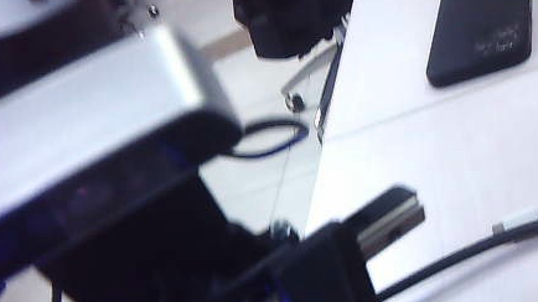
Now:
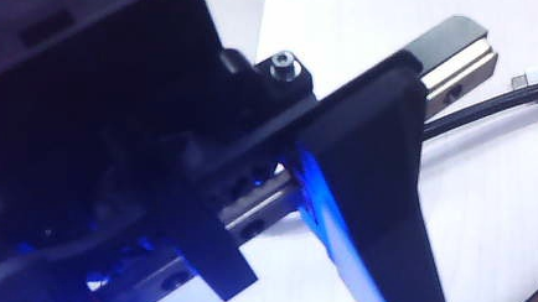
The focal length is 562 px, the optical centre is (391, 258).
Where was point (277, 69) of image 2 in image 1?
moved
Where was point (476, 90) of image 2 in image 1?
[468, 238]
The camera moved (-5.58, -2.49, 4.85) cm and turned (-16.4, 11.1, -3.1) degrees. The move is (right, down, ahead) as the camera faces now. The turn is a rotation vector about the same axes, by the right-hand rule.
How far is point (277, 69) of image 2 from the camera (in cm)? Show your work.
Match in image 1: it moved, so can't triangulate
Estimated depth ~ 11.6 cm
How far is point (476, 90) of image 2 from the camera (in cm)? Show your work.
Match in image 1: (468, 238)
Lens distortion: small
Corrected for the turn = (468, 238) rotated by (16.4, -11.1, 3.1) degrees = (365, 73)
Disparity in x = 365 - 476 = -111 px
Pixels from centre = 365 - 391 = -26 px
Depth = (focal length * move right - pixels from centre * move ahead) / disparity = (562 * (-5.58) - (-26) * 4.85) / (-111) = (-3135.96 - (-126.1)) / (-111) = -3009.86 / (-111) = 27.1 cm
